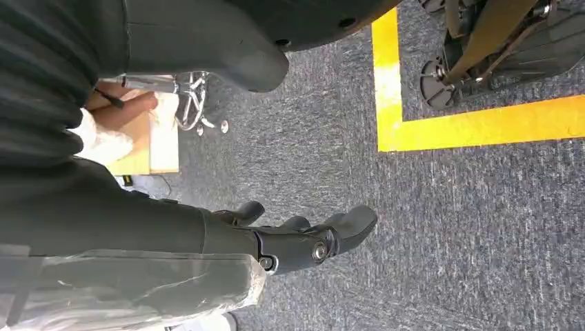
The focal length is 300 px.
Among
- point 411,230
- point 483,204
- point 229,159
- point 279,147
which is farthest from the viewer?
point 229,159

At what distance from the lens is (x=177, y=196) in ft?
5.49

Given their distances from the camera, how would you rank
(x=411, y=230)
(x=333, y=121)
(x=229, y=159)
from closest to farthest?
(x=411, y=230), (x=333, y=121), (x=229, y=159)

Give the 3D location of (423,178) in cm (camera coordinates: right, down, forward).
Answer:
(28.0, 2.3, 63.5)

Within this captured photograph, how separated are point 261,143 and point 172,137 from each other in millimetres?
802

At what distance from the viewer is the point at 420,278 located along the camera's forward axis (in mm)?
647

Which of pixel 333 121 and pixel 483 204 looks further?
pixel 333 121

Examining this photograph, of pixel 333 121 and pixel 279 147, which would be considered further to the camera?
pixel 279 147

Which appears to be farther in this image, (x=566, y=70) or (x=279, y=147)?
(x=279, y=147)

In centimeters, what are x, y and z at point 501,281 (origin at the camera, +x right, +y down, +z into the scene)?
(37.8, 20.7, 53.4)

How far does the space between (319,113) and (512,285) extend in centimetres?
58.8

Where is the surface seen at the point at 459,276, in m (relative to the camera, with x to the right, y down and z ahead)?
(0.332, 0.216, 0.587)

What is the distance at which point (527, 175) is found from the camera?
0.50m

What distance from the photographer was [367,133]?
73.9 centimetres

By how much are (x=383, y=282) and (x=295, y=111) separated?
1.794 ft

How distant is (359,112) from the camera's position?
0.76 meters

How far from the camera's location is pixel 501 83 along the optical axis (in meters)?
0.51

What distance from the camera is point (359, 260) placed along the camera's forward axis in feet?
2.53

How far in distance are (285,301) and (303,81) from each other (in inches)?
28.57

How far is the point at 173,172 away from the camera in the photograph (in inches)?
66.95

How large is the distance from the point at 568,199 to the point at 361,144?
403mm

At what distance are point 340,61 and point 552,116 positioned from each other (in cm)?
48.0

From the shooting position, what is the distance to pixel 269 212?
105.3 centimetres
